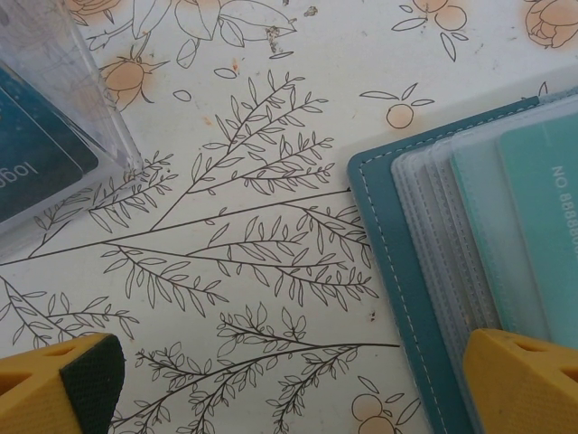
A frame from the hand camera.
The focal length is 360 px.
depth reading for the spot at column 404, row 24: 4.5 inches
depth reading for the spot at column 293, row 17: 4.6 inches
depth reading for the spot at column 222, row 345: 4.2 inches
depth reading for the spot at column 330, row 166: 4.3 inches
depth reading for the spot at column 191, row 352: 4.2 inches
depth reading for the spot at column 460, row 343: 3.8 inches
